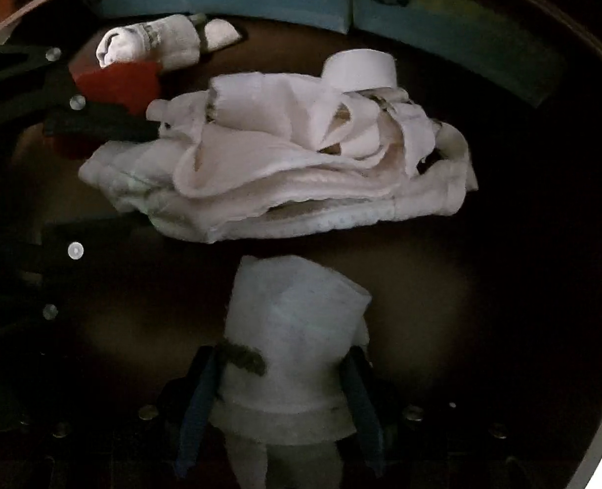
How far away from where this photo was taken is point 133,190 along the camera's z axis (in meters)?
0.089

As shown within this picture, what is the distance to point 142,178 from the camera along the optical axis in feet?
0.274

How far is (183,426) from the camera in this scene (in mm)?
62

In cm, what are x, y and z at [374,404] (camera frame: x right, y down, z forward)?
(2.1, 4.2, 7.2)

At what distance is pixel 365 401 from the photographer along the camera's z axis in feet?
0.251

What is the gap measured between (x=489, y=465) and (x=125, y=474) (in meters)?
0.083

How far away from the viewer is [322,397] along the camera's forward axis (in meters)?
0.091

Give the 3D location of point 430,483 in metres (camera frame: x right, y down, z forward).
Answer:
(0.029, 0.049, 0.046)

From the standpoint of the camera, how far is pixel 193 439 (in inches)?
2.59

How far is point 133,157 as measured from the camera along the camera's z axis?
0.080 meters

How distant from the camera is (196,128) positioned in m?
0.089

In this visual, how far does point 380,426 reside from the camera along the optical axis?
63 millimetres

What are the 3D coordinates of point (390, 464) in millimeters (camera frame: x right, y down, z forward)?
(21, 48, 53)
